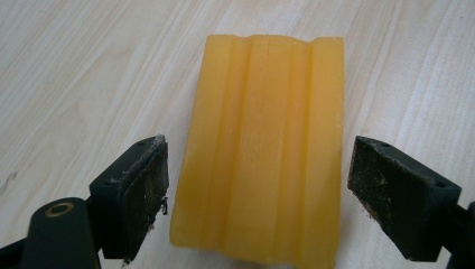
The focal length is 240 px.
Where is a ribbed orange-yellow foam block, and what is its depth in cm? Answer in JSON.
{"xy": [255, 210], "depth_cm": 10.1}
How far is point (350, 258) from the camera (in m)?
0.120
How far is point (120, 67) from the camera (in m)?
0.170
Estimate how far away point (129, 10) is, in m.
0.184
